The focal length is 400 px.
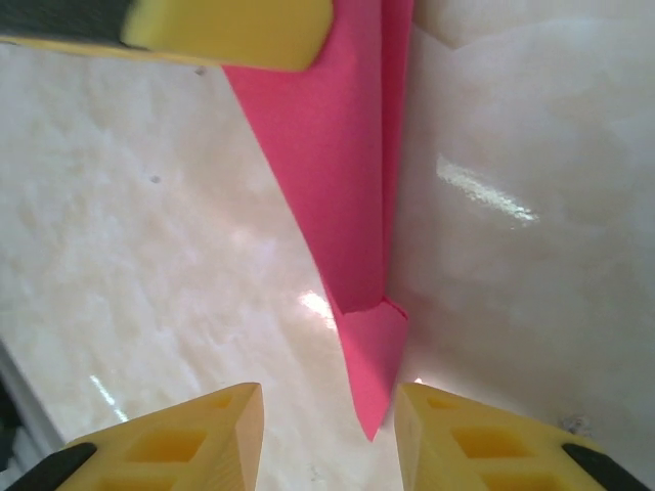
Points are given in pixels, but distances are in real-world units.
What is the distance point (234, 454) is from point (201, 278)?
10.7cm

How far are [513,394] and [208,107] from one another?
0.145 m

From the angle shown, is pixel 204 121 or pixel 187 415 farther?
pixel 204 121

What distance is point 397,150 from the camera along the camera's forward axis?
0.110 m

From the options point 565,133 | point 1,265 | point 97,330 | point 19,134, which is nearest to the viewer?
point 565,133

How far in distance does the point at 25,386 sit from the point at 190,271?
18.8 cm

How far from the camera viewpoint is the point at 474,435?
0.070 meters

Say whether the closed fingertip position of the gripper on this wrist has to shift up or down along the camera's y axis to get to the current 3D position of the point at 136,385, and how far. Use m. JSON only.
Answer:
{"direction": "down", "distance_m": 0.031}

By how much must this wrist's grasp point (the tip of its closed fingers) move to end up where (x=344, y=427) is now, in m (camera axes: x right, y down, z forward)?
(0.005, 0.023, 0.039)

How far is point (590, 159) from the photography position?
9.3cm

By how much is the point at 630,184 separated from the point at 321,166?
0.228ft

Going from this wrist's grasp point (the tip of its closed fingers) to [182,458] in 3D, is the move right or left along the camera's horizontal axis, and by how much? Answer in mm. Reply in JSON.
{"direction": "left", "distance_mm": 27}

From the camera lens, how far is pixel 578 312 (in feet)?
0.313

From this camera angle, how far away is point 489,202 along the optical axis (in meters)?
0.105

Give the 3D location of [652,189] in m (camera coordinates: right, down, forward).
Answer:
(0.071, -0.013, 0.087)

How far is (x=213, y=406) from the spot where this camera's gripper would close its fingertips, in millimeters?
28

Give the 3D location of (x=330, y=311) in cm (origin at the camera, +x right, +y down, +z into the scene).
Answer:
(0.1, 2.1, 13.5)

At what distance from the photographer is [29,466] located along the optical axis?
26.5 centimetres

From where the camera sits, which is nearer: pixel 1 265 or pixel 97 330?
pixel 97 330

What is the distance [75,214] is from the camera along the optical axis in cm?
21.6

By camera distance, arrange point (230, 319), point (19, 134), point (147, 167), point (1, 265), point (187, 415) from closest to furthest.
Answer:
point (187, 415) < point (230, 319) < point (147, 167) < point (19, 134) < point (1, 265)

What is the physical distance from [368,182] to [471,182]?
0.030 meters

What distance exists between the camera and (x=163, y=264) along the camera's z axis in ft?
0.588

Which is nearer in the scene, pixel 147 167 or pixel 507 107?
pixel 507 107

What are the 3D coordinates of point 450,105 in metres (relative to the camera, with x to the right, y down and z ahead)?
(0.033, -0.039, 0.109)

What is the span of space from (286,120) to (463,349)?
7.6cm

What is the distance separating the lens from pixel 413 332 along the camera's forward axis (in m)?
0.118
